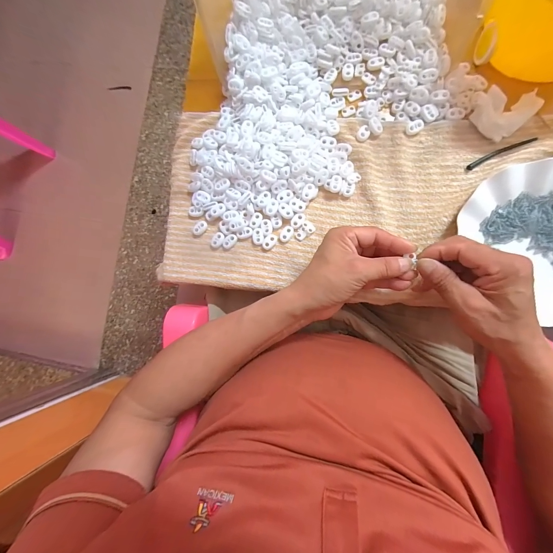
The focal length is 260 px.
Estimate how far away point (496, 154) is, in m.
0.323
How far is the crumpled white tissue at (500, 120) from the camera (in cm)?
31.7
